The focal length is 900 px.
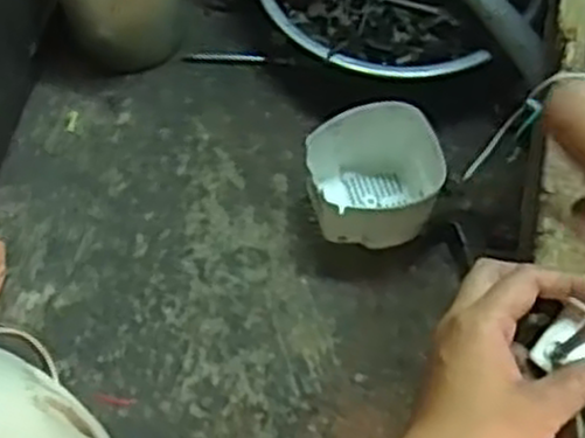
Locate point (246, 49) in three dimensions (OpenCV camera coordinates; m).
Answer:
(-0.050, -0.186, 0.975)

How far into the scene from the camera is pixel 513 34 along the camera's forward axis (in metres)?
0.852

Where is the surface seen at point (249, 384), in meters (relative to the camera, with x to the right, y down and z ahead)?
(-0.041, 0.148, 0.835)

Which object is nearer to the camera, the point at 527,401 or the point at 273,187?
the point at 527,401

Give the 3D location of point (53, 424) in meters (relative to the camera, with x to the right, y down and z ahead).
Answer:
(-0.098, 0.084, 0.372)

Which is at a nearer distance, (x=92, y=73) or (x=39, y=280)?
(x=39, y=280)

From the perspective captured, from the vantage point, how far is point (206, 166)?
3.020ft

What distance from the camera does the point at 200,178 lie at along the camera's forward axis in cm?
91.6

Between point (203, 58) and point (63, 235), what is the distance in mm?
245

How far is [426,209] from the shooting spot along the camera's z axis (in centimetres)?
86.6

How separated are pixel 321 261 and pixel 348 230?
4.3 centimetres

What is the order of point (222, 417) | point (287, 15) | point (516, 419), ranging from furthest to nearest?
point (287, 15) > point (222, 417) > point (516, 419)

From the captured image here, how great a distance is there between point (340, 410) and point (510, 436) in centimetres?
39.4

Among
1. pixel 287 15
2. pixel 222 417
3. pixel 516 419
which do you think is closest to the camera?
pixel 516 419

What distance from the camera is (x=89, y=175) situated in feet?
2.981

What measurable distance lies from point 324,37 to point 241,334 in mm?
303

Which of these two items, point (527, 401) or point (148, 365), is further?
point (148, 365)

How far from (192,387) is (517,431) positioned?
433 millimetres

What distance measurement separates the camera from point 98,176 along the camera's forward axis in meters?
0.909

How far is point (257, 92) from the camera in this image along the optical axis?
96.3cm

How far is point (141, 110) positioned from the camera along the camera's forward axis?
0.945m

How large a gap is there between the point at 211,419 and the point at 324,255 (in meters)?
0.190

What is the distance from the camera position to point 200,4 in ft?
3.287
